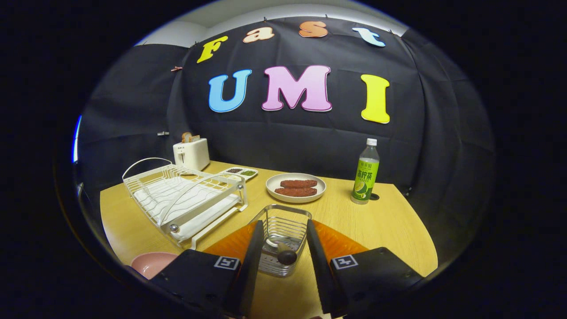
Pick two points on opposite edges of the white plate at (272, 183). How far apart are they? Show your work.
Real size ≈ 18.8 cm
Edge pixels: (266, 188), (325, 188)
Size in the image = 325 - 266 = 59 px
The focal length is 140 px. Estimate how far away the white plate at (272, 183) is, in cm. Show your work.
Depth = focal length × real size / size in the image = 140 × 18.8 / 59 = 44.6 cm
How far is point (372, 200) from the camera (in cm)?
38.6
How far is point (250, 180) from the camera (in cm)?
53.3
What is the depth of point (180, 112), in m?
0.776
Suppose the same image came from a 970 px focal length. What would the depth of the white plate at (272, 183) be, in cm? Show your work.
Depth = focal length × real size / size in the image = 970 × 18.8 / 59 = 309.1 cm
